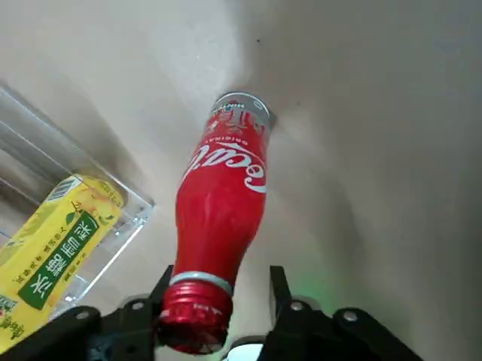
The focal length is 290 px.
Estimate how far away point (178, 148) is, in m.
0.28
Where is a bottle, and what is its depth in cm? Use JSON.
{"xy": [221, 193], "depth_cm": 14.4}
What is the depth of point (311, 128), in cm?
25.0
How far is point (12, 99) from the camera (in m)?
0.28
